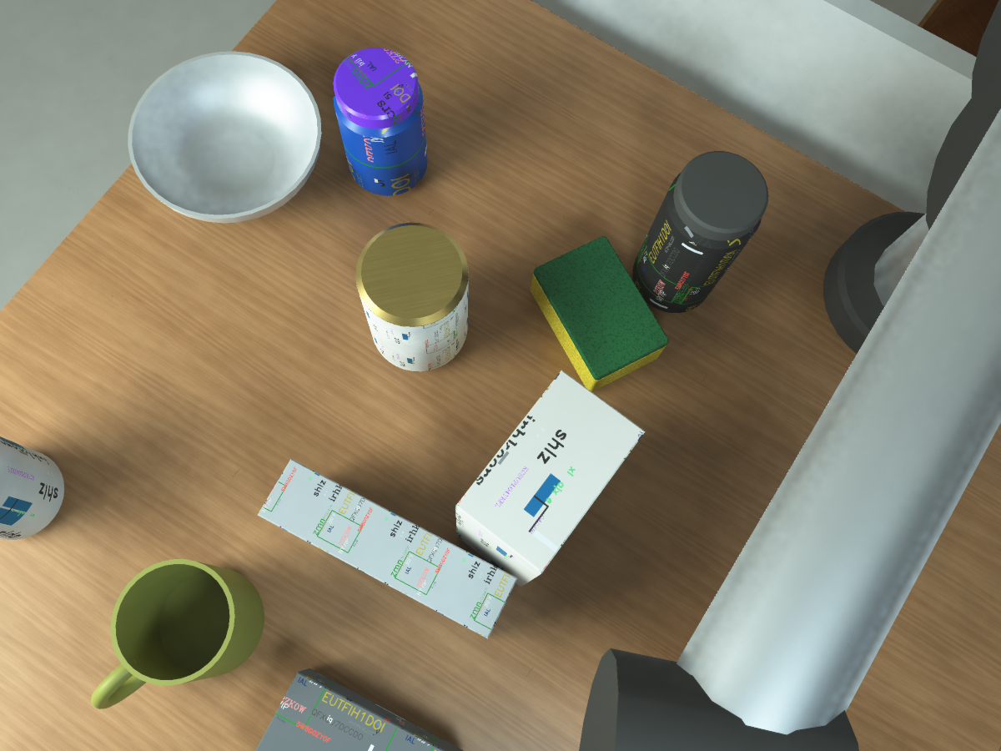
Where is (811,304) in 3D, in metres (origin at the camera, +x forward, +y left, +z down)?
(0.678, -0.249, -0.056)

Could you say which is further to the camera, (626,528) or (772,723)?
(626,528)

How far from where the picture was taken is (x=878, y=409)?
0.398 m

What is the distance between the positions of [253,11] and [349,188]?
1138mm

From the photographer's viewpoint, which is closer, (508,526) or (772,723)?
(772,723)

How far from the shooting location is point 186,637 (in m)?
0.583

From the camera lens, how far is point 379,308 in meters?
0.545

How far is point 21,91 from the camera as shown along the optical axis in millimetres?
1554

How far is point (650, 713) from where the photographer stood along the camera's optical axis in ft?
1.176

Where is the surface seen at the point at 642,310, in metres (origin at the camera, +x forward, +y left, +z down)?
(0.628, -0.105, -0.048)

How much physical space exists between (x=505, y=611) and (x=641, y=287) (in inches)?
10.40

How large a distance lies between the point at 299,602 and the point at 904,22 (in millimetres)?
609

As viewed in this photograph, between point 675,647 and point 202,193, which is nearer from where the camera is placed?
point 675,647

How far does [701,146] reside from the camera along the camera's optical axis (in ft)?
2.346

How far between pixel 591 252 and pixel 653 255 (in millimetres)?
52

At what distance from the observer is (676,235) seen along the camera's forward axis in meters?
0.561

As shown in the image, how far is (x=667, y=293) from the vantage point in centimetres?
63.3
